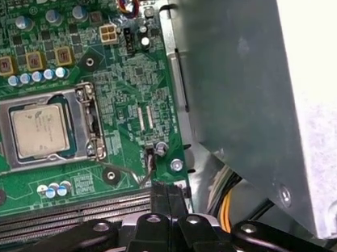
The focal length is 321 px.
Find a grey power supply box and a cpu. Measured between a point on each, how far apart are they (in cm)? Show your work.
Grey power supply box: at (313, 57), depth ≈ 6.9 cm
Cpu: at (41, 130), depth ≈ 19.9 cm
Difference in the image plane ≈ 10.8 cm
Depth difference = 19.9 − 6.9 = 13.0 cm
Distance = √(difference in the image plane² + depth difference²) = √(10.8² + 13.0²) = 16.9 cm
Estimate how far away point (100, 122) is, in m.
0.205
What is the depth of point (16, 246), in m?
0.198
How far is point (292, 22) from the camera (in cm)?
6.9
